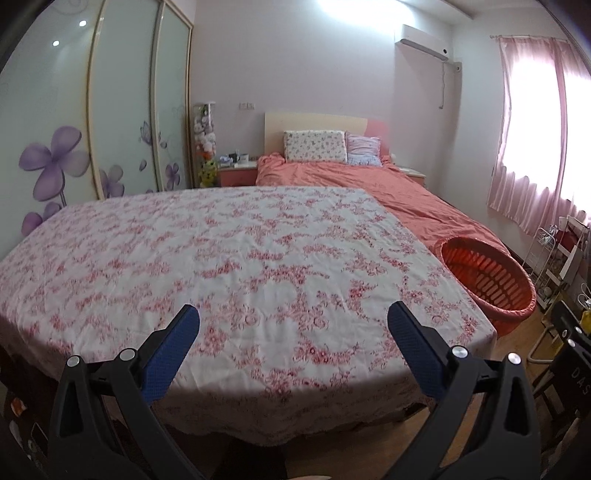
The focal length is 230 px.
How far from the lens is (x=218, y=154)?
2423mm

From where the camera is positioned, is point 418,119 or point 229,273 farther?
point 418,119

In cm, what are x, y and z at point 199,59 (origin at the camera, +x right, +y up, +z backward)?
(-108.6, 207.6, -180.8)

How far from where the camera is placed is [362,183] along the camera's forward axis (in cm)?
175.7

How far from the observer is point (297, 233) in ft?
1.363

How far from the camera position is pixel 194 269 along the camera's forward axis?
1.016 feet

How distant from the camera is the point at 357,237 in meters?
0.412

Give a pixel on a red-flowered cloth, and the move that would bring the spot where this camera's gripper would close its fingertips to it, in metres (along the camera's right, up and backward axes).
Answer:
(229, 258), offset (-0.099, 0.008, -0.208)

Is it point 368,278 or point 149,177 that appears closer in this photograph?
point 368,278

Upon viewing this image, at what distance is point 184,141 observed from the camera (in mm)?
2143

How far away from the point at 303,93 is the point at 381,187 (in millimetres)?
1461

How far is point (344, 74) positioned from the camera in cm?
209.6

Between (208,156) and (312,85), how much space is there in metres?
1.420

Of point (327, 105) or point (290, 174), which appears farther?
point (327, 105)

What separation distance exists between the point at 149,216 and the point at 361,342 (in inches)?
20.24

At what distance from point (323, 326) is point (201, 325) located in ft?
0.444

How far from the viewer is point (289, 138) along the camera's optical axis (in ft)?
7.273

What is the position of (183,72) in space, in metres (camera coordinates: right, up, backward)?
(-1.200, 1.820, -1.730)
